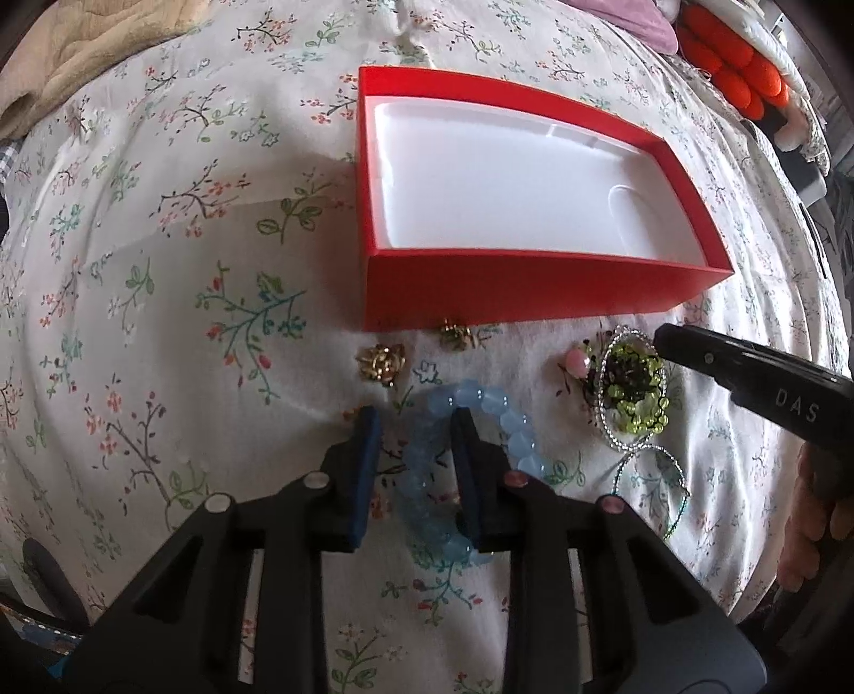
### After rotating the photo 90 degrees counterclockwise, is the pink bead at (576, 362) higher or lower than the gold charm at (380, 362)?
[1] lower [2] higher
2

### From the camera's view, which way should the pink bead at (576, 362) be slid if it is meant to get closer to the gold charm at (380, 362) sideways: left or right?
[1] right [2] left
2

